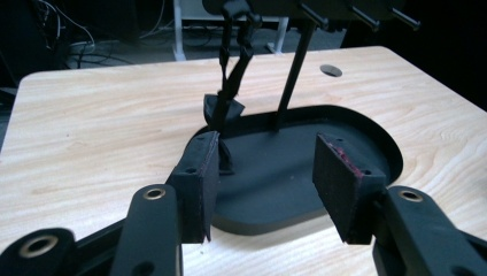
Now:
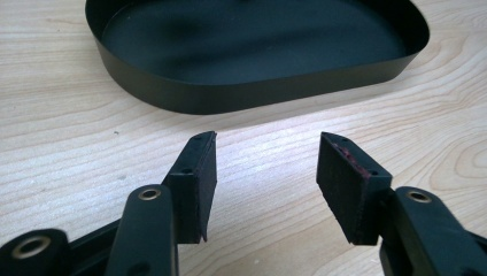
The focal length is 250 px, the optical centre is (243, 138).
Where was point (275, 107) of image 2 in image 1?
[299, 226]
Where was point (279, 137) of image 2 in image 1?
[304, 250]
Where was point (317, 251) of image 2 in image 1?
out of view
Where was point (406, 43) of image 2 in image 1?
[389, 163]
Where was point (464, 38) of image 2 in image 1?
[434, 152]
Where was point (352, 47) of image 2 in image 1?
hidden
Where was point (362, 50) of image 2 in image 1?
hidden
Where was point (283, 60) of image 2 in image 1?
[301, 186]
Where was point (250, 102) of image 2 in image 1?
[283, 226]
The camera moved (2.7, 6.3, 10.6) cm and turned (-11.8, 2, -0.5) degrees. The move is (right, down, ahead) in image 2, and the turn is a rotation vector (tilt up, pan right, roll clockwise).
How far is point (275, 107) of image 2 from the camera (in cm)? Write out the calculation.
Match in image 1: (299, 226)
Lens distortion: small
With the camera's turn undone = (299, 226) rotated by (11.8, -2, 0.5) degrees = (287, 171)
Shift in y = 171 - 107 = 64 px
Pixels from centre = 171 - 138 = 33 px
Depth = (focal length × move down - pixels from centre × move ahead) / shift = (250 × 6.3 - 33 × 10.6) / 64 = (1575 - 349.8) / 64 = 1225.2 / 64 = 19.1 cm
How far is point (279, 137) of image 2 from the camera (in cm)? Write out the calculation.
Match in image 1: (304, 250)
Lens distortion: small
With the camera's turn undone = (304, 250) rotated by (11.8, -2, 0.5) degrees = (290, 193)
Shift in y = 193 - 137 = 56 px
Pixels from centre = 193 - 138 = 55 px
Depth = (focal length × move down - pixels from centre × move ahead) / shift = (250 × 6.3 - 55 × 10.6) / 56 = (1575 - 583) / 56 = 992 / 56 = 17.7 cm
